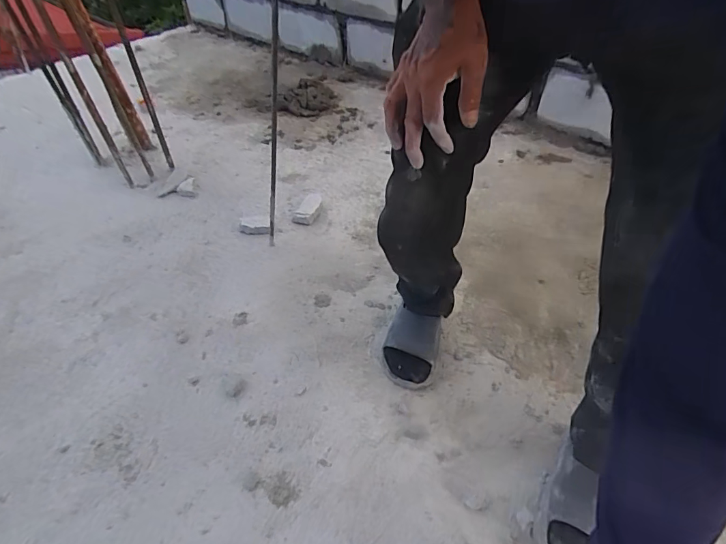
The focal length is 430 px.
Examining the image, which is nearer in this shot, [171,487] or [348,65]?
[171,487]

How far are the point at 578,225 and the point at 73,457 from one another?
46.51 inches

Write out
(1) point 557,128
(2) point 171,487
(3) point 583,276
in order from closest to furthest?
(2) point 171,487
(3) point 583,276
(1) point 557,128

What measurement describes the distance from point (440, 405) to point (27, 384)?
778 mm

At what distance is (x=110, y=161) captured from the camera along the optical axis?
4.361ft

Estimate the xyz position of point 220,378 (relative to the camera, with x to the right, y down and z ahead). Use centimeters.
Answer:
(-27.0, 20.2, 81.2)

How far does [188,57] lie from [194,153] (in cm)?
92.6

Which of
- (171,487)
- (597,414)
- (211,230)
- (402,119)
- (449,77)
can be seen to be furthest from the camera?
(211,230)

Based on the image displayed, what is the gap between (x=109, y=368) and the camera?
2.764ft

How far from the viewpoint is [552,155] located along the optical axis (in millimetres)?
1313

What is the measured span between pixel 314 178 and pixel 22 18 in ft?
2.689

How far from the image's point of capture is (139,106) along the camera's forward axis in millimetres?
1461

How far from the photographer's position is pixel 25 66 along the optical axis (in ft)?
5.841

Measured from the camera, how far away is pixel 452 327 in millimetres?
879

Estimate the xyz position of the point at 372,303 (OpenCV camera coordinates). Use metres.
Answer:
(0.021, 0.069, 0.934)

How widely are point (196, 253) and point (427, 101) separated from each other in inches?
31.33

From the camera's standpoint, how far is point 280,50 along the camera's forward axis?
188.3cm

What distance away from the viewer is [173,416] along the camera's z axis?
769 mm

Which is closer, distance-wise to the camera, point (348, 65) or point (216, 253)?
point (216, 253)

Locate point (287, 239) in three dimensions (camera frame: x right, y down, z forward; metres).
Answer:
(-0.192, -0.082, 1.094)

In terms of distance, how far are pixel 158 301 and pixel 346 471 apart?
55.5 centimetres

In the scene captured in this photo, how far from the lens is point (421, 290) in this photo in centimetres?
75.8

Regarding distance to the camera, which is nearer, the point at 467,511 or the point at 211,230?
the point at 467,511
